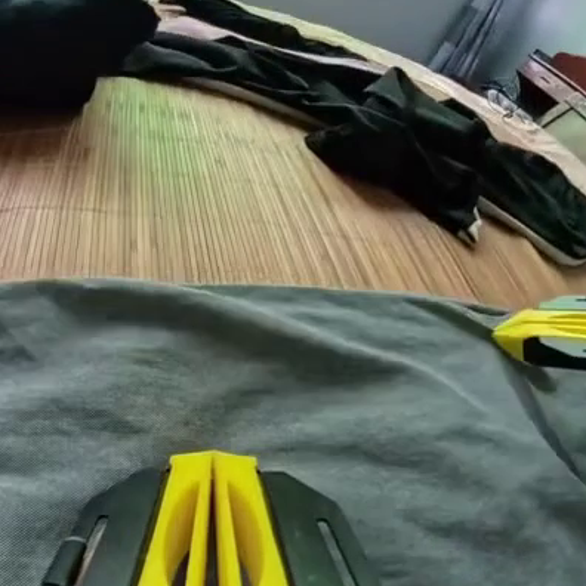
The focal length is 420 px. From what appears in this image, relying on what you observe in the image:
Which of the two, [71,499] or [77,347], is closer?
[71,499]

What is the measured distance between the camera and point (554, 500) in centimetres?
24.7

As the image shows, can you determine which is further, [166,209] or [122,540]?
[166,209]

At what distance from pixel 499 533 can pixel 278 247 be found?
24.2 centimetres

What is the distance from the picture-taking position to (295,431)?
0.203 m

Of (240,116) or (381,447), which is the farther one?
(240,116)

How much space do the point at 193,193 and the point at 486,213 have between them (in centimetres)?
44.1

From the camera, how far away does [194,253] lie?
285 mm

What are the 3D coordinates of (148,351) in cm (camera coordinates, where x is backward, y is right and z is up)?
(-20.4, -7.2, -2.7)

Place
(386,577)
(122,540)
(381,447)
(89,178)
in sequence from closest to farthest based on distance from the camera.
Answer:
1. (122,540)
2. (386,577)
3. (381,447)
4. (89,178)

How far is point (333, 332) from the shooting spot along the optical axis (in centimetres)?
25.7

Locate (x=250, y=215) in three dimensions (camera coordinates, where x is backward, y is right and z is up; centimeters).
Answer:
(-34.0, -3.1, 6.2)

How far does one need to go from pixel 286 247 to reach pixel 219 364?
0.448 feet

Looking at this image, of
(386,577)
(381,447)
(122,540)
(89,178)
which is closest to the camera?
(122,540)

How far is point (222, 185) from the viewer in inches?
14.16

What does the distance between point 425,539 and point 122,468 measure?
159 millimetres

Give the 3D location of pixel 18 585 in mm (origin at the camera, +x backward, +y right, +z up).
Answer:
(-105, -102, -101)

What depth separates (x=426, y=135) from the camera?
50.6cm

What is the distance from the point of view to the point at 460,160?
55.8cm

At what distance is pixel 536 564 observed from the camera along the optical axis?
207mm

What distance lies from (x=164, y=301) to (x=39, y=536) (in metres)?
0.137

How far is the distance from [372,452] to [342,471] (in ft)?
0.077

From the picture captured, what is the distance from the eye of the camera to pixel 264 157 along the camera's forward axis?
427mm
